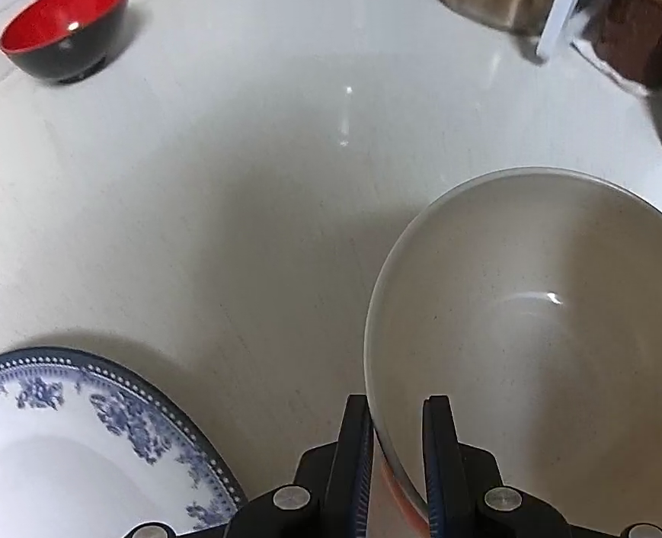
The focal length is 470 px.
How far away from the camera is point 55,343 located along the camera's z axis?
210mm

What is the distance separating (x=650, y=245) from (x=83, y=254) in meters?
0.267

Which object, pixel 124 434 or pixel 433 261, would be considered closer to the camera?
pixel 433 261

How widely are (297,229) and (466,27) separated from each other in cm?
26.2

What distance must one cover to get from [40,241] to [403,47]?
0.291 m

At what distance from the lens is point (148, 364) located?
0.205 m

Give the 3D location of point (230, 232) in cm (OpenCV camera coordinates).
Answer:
(-5.3, -1.9, 24.3)

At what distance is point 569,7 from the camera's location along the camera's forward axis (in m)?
0.272

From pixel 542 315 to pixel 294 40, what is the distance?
0.952ft

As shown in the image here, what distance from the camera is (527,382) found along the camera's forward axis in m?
0.152

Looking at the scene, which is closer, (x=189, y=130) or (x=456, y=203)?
(x=456, y=203)

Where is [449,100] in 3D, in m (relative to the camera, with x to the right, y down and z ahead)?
(0.079, -0.118, 0.304)

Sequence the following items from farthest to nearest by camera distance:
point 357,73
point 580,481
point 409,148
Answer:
point 357,73, point 409,148, point 580,481

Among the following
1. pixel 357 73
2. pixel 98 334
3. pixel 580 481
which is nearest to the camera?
pixel 580 481

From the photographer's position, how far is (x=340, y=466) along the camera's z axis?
3.44 inches

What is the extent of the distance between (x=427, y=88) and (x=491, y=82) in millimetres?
54

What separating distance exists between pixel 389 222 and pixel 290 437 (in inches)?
4.81

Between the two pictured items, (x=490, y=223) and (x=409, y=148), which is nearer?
(x=490, y=223)

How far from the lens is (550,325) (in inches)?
6.08

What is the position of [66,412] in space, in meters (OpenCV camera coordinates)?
(-0.117, 0.060, 0.174)

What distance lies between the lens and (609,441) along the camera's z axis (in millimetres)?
134

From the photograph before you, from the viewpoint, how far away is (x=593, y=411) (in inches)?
5.59

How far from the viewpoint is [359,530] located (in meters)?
0.075
